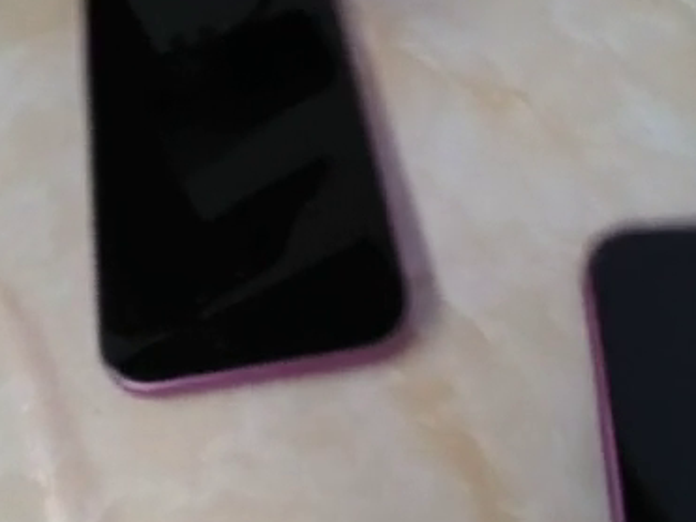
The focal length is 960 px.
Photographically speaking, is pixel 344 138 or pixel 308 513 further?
pixel 344 138

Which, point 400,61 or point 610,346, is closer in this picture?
point 610,346

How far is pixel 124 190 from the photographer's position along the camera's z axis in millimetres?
230

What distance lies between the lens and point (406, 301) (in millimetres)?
211

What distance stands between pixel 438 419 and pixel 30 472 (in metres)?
0.092

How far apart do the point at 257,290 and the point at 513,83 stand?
0.087 m

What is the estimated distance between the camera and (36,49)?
26.3 centimetres

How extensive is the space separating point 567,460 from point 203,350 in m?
0.082

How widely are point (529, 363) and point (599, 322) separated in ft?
0.058

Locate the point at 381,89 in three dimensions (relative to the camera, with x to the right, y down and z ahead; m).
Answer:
(0.009, -0.045, 0.247)

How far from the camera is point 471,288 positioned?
22.1 centimetres

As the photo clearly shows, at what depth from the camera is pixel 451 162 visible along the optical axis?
0.236 meters

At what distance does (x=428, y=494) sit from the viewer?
0.200 m

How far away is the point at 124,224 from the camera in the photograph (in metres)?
0.226

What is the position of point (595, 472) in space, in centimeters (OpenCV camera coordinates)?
(5.3, 4.5, 20.0)

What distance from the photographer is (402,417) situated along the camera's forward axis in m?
0.208

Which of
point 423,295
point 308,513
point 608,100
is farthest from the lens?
point 608,100

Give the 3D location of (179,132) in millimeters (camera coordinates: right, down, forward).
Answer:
(-42, -32, 237)

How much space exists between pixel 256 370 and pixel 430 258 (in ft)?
0.162

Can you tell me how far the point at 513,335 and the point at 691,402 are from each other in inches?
1.64

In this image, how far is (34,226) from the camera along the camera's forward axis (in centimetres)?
23.6

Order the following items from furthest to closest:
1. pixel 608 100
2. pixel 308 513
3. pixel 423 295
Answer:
pixel 608 100 → pixel 423 295 → pixel 308 513
